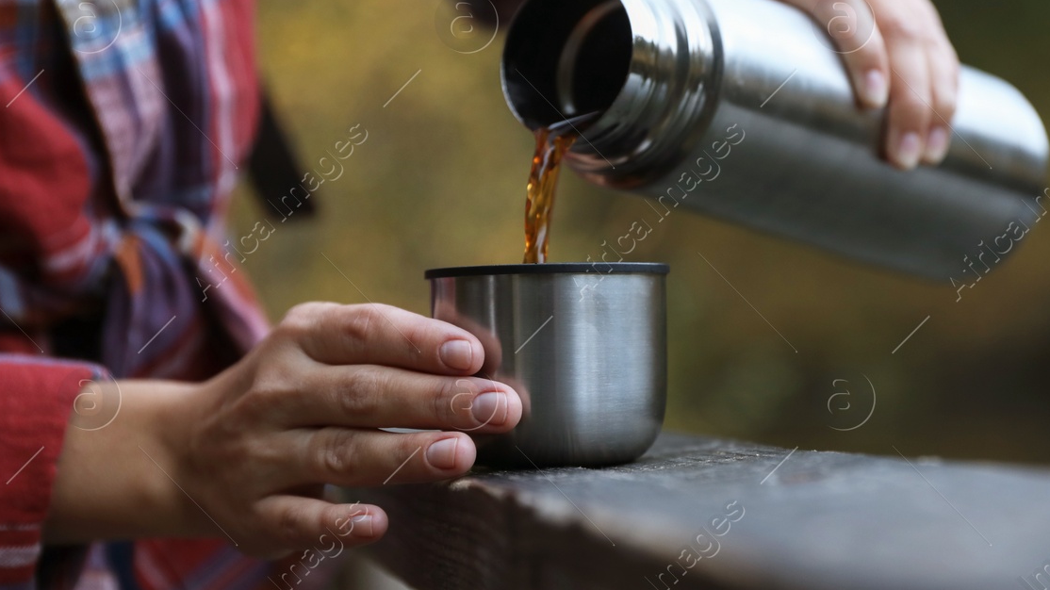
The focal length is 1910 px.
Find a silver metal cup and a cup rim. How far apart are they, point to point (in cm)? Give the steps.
Silver metal cup: at (566, 353), depth ≈ 52.8 cm
Cup rim: at (551, 269), depth ≈ 52.3 cm
Difference in the image plane ≈ 2.4 cm
Depth difference = 52.8 - 52.3 = 0.5 cm
Total distance = sqrt(difference in the image plane^2 + depth difference^2) = sqrt(2.4^2 + 0.5^2) = 2.5 cm
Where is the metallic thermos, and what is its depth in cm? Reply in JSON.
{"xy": [765, 122], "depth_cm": 61.2}
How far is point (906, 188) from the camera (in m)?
0.660
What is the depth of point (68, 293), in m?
0.684
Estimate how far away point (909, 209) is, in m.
0.668
